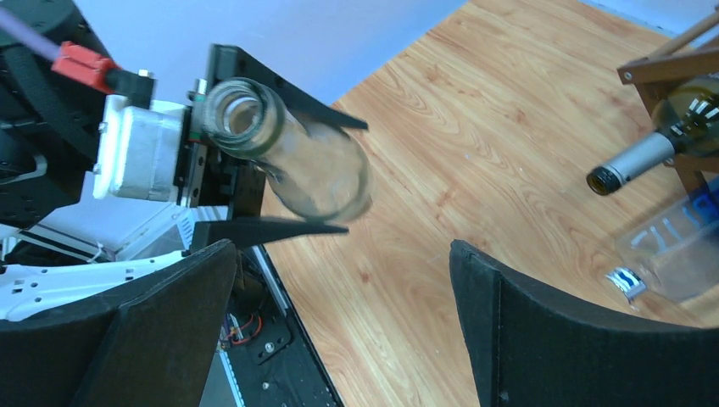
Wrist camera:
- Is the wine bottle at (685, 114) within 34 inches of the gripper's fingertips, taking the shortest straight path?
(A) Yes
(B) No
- (A) Yes
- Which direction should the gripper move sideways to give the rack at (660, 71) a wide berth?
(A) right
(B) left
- (B) left
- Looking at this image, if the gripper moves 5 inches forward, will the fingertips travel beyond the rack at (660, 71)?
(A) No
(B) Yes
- (A) No
